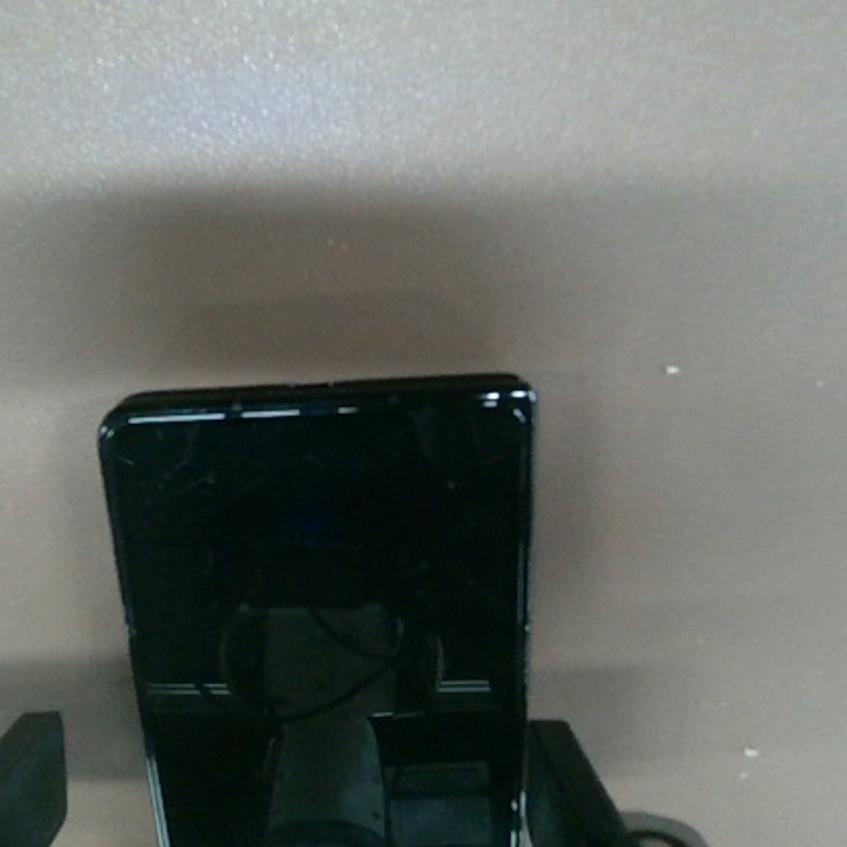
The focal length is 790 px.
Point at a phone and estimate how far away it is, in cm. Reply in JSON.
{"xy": [361, 503], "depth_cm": 13.1}
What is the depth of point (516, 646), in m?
0.14
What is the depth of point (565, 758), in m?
0.13
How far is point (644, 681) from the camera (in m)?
0.16
